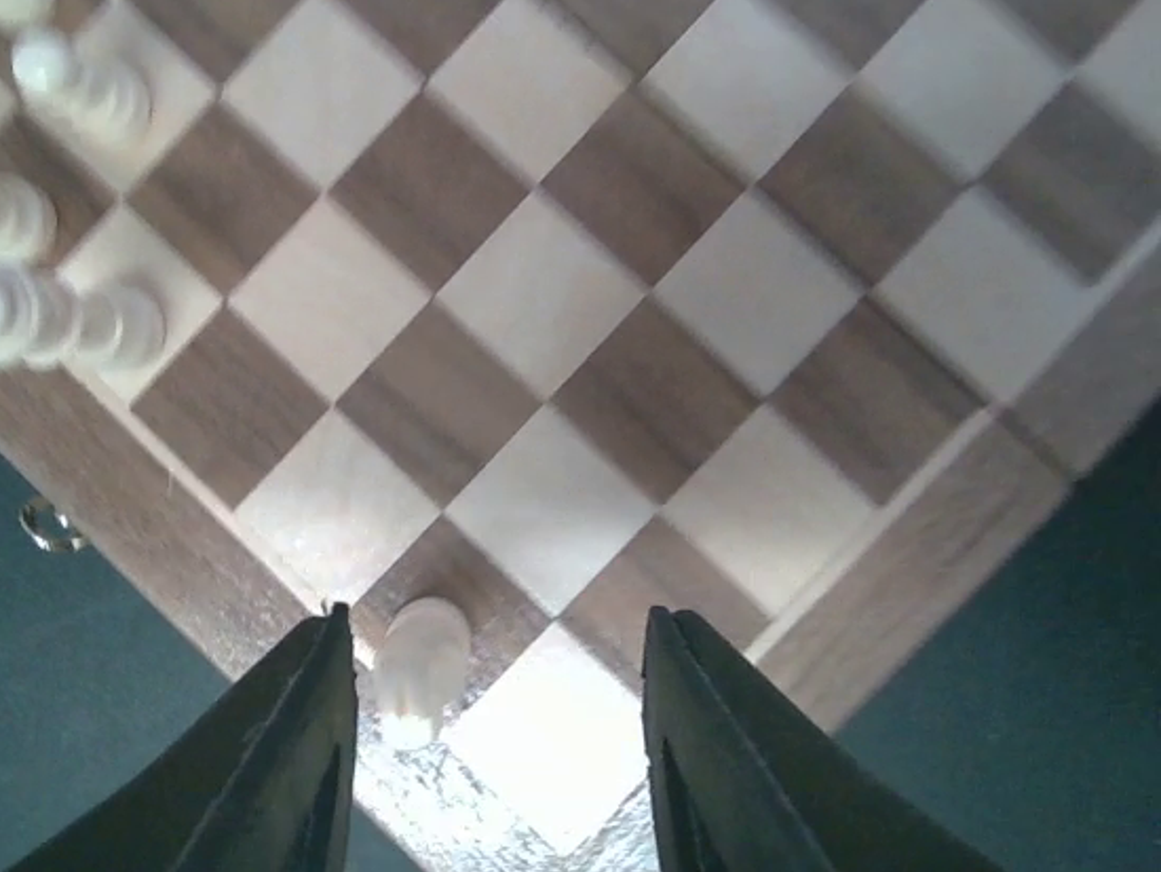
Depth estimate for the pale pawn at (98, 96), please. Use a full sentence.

The pale pawn at (98, 96) sits 6.5 in from the camera.

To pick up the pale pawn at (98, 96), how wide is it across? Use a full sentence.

Width-wise, the pale pawn at (98, 96) comes in at 0.6 in.

